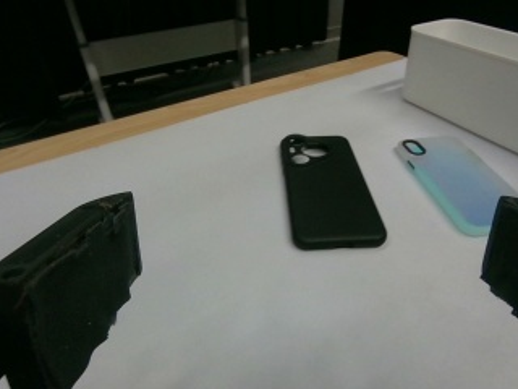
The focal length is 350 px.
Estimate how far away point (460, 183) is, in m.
0.349
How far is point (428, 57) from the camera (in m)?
0.434
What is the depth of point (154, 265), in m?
0.268
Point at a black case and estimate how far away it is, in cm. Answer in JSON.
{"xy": [331, 192], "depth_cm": 32.2}
